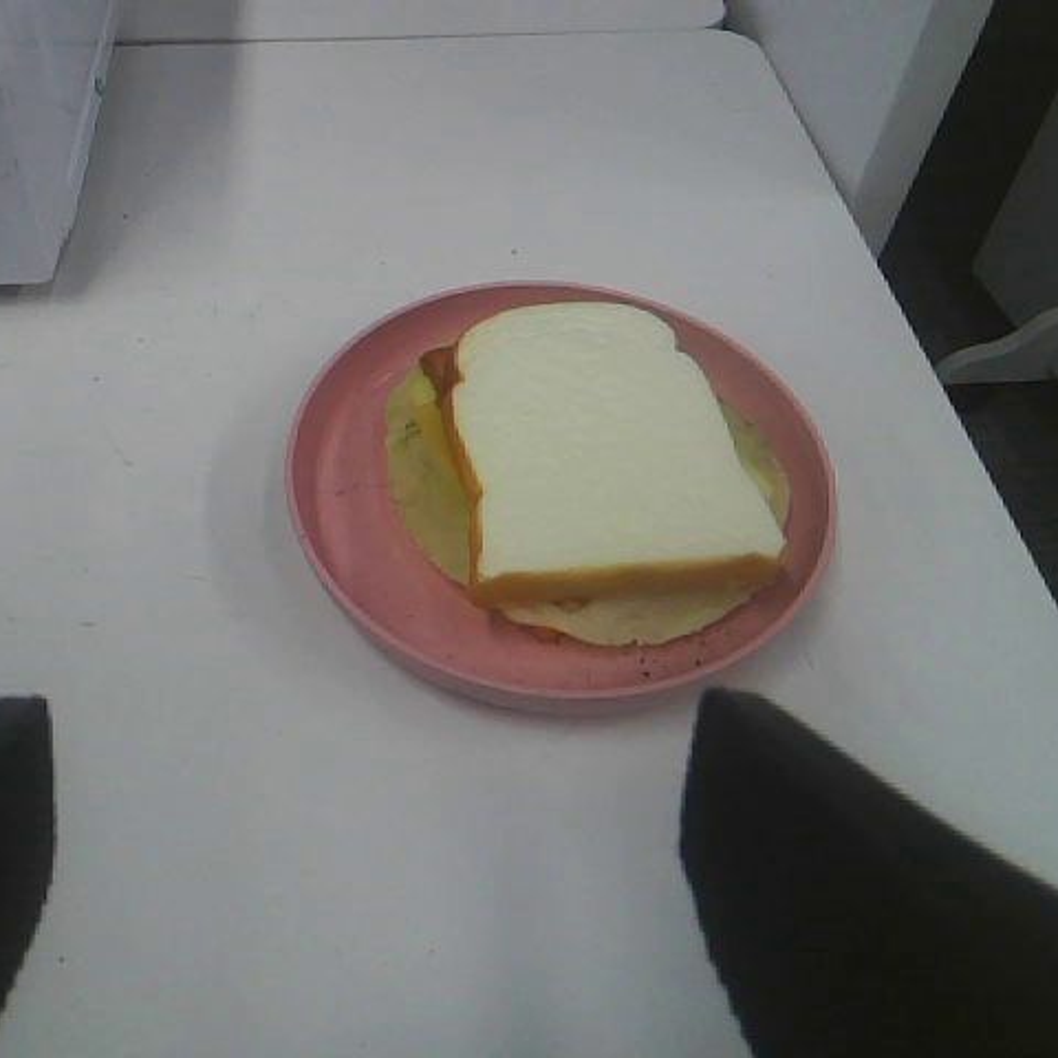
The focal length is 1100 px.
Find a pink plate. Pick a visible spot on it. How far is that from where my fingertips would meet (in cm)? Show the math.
Where the fingertips would meet: at (371, 773), depth ~ 12.0 cm
Pink plate: at (358, 545), depth ~ 43.2 cm
Ahead = object depth - fingertip depth = 43.2 - 12.0 = 31.2 cm
Right of the fingertips ~ -0.5 cm
Down from the fingertips ~ -0.8 cm
Total distance = sqrt(ahead**2 + right**2 + down**2) = sqrt(31.2**2 + (-0.5)**2 + (-0.8)**2) = 31.2 cm
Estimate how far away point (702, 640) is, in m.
0.400
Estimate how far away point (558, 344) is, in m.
0.437
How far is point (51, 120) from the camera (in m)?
0.509
